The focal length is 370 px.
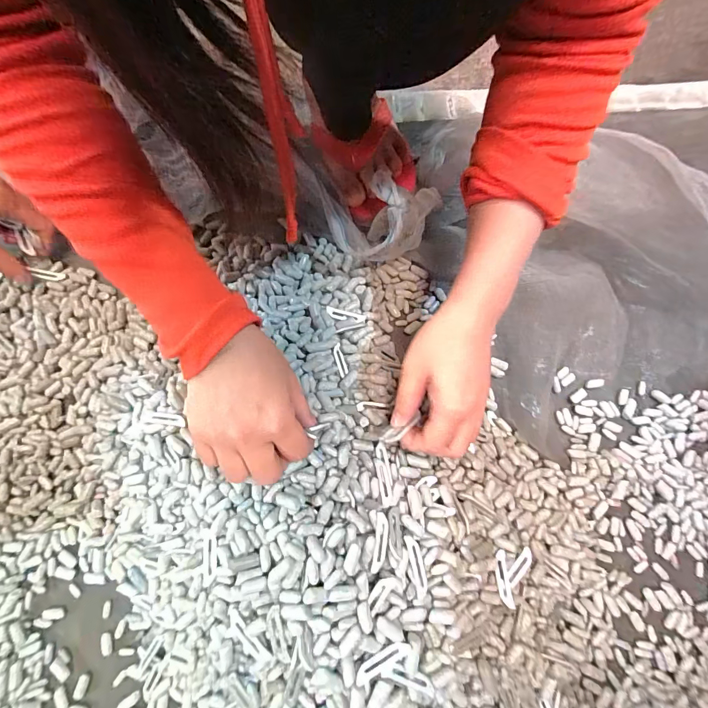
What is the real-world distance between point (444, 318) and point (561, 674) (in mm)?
309

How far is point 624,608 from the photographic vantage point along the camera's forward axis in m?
0.34

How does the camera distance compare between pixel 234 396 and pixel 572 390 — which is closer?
pixel 234 396

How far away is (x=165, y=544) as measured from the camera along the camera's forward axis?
1.019ft

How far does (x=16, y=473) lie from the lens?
13.91 inches

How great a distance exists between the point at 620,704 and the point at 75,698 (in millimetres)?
473

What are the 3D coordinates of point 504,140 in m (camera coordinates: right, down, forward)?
(0.104, -0.147, 0.257)

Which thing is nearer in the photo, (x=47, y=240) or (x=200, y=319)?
(x=200, y=319)

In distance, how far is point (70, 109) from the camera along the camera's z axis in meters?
0.21

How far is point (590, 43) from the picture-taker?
0.753 feet

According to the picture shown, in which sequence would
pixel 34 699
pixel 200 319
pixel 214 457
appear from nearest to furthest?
pixel 200 319, pixel 214 457, pixel 34 699

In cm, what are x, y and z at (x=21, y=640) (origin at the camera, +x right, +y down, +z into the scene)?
(-29.4, 25.3, 32.6)

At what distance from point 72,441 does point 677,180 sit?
62.7 centimetres

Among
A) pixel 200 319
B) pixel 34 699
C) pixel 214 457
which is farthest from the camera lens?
pixel 34 699

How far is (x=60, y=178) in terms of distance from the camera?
214 millimetres

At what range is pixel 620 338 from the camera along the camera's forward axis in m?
0.41

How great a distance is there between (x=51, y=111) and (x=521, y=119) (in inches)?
11.15

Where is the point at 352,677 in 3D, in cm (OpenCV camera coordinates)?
(-0.1, 21.1, 24.3)

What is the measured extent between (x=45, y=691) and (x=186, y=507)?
0.20 m

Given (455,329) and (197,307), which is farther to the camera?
(455,329)

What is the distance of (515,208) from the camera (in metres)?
0.26

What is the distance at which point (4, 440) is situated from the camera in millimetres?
364

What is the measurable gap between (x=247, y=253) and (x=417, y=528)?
1.031ft
